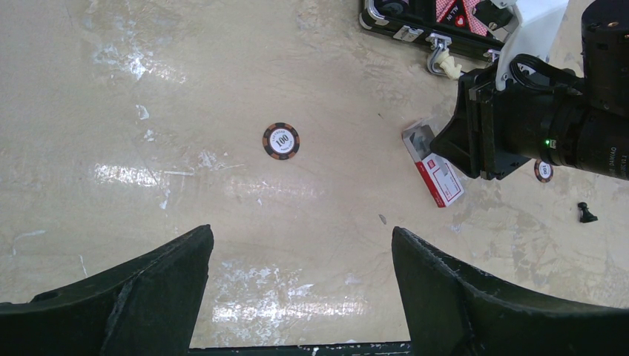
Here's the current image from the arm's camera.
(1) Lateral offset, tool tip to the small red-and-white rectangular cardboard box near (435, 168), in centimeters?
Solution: It's 15 centimeters right.
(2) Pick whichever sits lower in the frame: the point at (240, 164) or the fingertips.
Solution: The fingertips are lower in the frame.
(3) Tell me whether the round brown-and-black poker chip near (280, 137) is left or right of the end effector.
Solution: From what I can see, left.
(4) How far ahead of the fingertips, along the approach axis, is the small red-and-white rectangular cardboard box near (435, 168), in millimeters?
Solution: Looks like 192 millimeters.
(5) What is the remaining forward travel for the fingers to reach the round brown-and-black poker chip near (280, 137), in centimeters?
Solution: 18 centimeters or so.
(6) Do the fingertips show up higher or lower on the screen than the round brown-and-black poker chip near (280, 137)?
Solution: The fingertips are lower in the photo.
